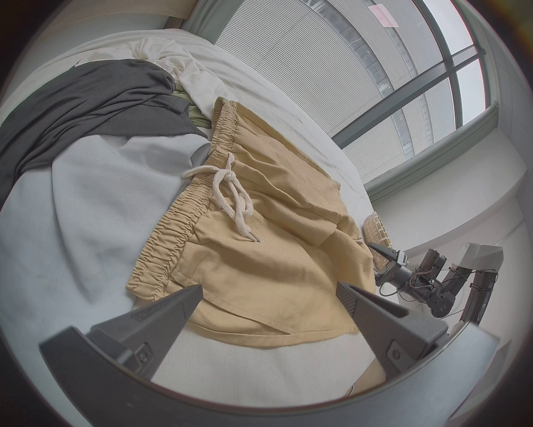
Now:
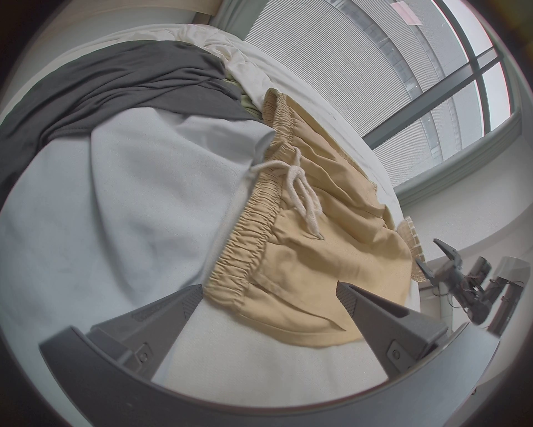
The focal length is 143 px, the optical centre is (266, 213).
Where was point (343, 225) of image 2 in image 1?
[288, 226]
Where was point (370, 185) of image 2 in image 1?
[332, 184]
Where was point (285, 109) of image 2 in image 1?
[229, 117]
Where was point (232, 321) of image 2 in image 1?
hidden
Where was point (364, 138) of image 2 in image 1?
[333, 137]
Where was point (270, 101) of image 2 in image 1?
[218, 109]
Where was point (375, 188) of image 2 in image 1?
[338, 187]
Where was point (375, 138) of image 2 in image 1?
[345, 137]
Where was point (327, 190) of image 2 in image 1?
[266, 193]
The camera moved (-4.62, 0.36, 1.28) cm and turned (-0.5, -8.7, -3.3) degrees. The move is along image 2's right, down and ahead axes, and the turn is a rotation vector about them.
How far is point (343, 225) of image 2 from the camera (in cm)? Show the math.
Match in image 1: (288, 226)
Lens distortion: too large to triangulate
Depth ~ 18.5 cm
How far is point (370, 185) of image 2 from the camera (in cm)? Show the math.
Match in image 1: (332, 184)
Lens distortion: too large to triangulate
Depth ~ 40.4 cm
